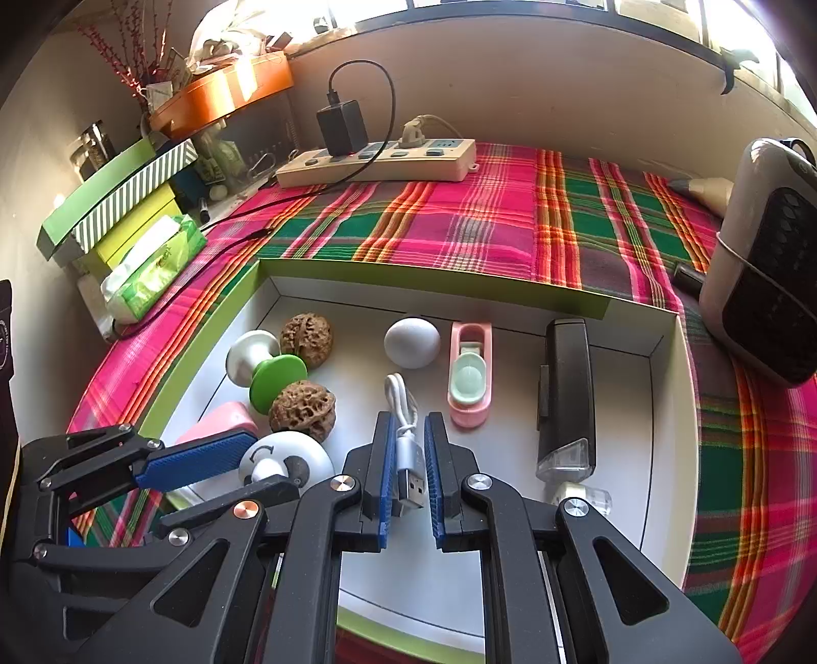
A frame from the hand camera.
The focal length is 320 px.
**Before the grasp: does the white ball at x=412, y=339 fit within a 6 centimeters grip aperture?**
yes

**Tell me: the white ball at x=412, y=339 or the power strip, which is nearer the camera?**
the white ball

